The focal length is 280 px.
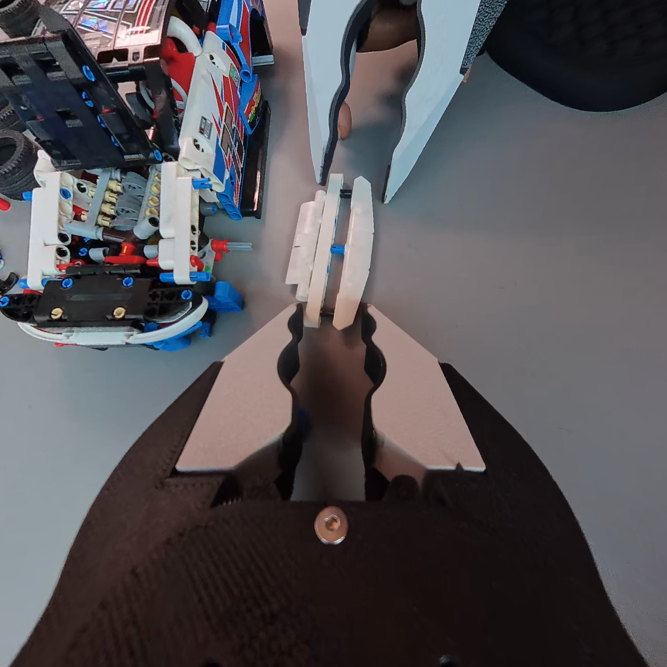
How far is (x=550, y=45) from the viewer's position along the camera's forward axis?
0.578ft

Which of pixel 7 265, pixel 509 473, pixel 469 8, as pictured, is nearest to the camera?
pixel 509 473

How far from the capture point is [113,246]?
0.154 m

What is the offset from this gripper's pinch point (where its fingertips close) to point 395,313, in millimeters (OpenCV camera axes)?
(34, 3, 2)

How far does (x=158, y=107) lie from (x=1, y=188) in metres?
0.156

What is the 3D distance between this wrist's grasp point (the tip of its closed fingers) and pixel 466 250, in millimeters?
84

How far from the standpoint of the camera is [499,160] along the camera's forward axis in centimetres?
17.6

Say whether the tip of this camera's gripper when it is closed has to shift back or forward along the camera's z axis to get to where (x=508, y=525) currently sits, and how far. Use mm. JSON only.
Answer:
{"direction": "back", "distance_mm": 99}

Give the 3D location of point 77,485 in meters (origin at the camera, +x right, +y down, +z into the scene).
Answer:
(-0.132, 0.078, 0.145)

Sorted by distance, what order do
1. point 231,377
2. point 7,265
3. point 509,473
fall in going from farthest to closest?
point 7,265
point 231,377
point 509,473

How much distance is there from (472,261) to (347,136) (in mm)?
123

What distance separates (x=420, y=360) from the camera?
0.315 ft

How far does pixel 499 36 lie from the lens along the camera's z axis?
0.193 meters

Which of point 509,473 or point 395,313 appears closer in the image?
point 509,473

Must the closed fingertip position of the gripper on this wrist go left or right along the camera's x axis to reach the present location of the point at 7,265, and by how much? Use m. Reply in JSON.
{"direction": "left", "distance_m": 0.224}

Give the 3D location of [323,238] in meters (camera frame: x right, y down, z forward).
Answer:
(-0.006, -0.056, 0.166)

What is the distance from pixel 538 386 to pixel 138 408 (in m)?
0.208

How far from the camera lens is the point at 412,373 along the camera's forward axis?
0.296 ft

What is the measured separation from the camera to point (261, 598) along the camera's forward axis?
1.65 inches

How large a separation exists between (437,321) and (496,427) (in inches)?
3.35

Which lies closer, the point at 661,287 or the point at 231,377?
the point at 231,377

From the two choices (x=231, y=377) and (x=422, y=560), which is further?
(x=231, y=377)

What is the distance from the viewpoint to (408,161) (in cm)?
15.7

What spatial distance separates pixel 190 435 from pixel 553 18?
1.012 feet

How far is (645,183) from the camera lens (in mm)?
161

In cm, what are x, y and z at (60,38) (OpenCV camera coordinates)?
(-10.1, -11.0, 10.4)

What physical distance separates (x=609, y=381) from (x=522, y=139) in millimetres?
154
